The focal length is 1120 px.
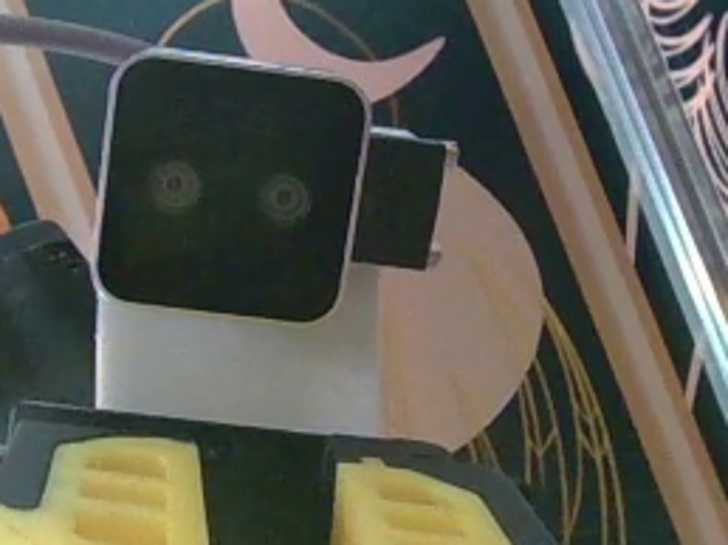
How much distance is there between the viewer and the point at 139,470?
151mm

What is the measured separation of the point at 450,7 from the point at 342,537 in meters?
0.724

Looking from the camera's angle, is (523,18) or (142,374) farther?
(523,18)

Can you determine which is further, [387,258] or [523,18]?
[523,18]

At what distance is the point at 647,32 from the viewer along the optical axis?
0.833m

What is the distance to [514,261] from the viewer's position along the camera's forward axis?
0.836m

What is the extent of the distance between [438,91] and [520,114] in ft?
0.211

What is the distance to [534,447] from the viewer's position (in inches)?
32.68

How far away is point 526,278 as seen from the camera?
2.746ft

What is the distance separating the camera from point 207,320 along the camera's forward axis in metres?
0.193

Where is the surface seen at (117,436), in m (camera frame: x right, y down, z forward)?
(-0.037, 0.025, 0.165)

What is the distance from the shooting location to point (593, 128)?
2.802 feet

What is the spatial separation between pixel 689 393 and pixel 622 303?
8.3 cm

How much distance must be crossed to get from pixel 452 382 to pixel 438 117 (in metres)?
0.194

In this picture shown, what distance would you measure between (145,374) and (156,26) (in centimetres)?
63.6

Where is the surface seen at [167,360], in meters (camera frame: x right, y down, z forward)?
(-0.034, 0.015, 0.192)

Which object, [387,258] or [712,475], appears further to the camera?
[712,475]

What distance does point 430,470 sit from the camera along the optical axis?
0.169 meters

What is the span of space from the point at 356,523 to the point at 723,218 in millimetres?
741

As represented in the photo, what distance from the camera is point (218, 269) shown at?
0.618 feet

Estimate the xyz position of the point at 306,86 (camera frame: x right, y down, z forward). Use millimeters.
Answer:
(-10, -31, 184)
